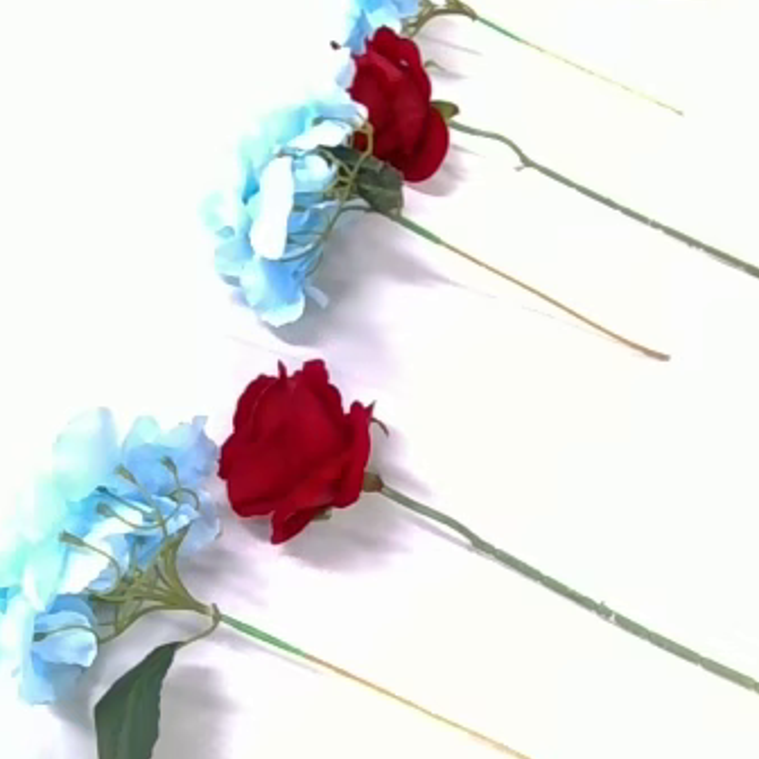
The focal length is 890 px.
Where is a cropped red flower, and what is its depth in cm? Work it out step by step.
Pixel: (294, 450)
Edge pixels: (237, 513), (341, 400)
Apparent span = √((341 − 237)² + (513 − 400)²) = 154 px
True span ≈ 7.7 cm
Depth = focal length × true span ÷ apparent span = 890 × 7.7 ÷ 154 = 44.5 cm
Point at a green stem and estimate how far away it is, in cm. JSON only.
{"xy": [412, 504], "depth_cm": 49.0}
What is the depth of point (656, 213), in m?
0.626
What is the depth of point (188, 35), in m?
0.611
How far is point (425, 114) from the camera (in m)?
0.570
